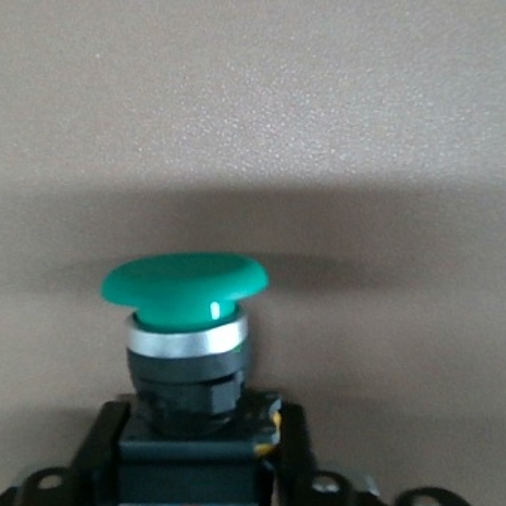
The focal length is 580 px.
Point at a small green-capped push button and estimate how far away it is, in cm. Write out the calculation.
Pixel: (182, 293)
Edges: (102, 292), (255, 292)
Size in pixels = 255 - 102 = 153 px
Actual size ≈ 3.5 cm
Distance = focal length × actual size / size in pixels = 580 × 3.5 / 153 = 13.3 cm
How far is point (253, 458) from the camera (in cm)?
12.7
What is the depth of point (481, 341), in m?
0.149
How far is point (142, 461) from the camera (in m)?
0.128
